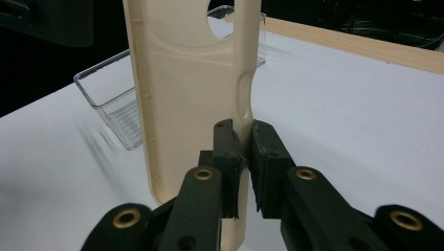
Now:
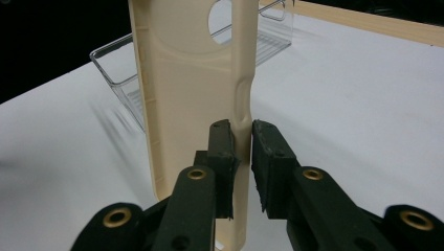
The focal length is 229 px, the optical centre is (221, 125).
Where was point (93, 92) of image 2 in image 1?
[78, 111]
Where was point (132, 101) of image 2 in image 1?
[115, 120]
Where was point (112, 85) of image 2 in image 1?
[94, 107]
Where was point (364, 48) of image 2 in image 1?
[331, 65]
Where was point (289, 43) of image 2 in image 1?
[263, 61]
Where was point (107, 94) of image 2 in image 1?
[92, 112]
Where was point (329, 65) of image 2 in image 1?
[298, 81]
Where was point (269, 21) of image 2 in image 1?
hidden
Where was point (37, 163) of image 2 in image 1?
[21, 182]
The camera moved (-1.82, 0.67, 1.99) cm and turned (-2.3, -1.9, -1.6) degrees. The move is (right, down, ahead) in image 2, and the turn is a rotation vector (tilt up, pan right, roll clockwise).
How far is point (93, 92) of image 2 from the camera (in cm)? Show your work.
Same point in image 1: (78, 111)
Lens distortion: small
Corrected for the turn = (78, 111) rotated by (2.3, 1.9, 1.6) degrees = (88, 98)
Shift in y = 98 − 92 = 6 px, too small to triangulate
Depth ≈ 34.5 cm
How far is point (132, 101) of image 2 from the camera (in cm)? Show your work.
Same point in image 1: (115, 120)
Lens distortion: small
Corrected for the turn = (115, 120) rotated by (2.3, 1.9, 1.6) degrees = (124, 108)
Shift in x = 124 − 132 = -8 px, too small to triangulate
Depth ≈ 23.9 cm
